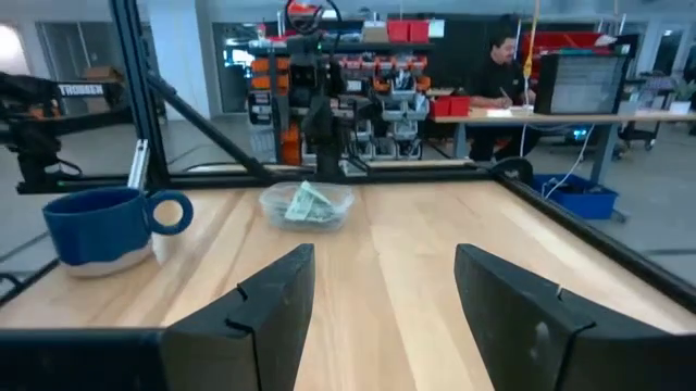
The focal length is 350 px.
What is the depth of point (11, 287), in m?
0.403
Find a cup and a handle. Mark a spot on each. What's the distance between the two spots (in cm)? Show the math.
Cup: at (102, 224), depth ≈ 41.0 cm
Handle: at (163, 196), depth ≈ 48.2 cm
Offset across the image ≈ 4.8 cm
Depth offset = 48.2 - 41.0 = 7.2 cm
Distance = sqrt(offset across the image^2 + depth offset^2) = sqrt(4.8^2 + 7.2^2) = 8.7 cm
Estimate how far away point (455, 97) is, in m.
2.235
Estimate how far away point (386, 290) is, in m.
0.399
